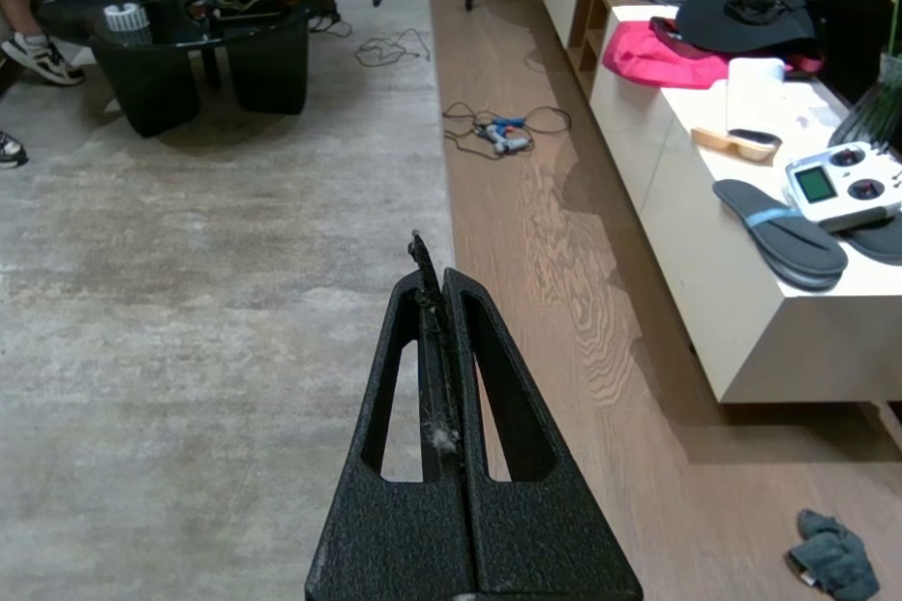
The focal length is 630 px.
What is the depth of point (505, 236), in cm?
172.1
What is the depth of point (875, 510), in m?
1.176
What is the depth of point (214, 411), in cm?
134.6
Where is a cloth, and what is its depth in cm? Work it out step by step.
Position in the image: (832, 555)
Edges: (814, 587), (853, 531)
Apparent size = √((853 - 814)² + (587 - 531)²) = 68 px
Physical size ≈ 11.7 cm
Distance = focal length · physical size / apparent size = 630 · 11.7 / 68 = 108.4 cm
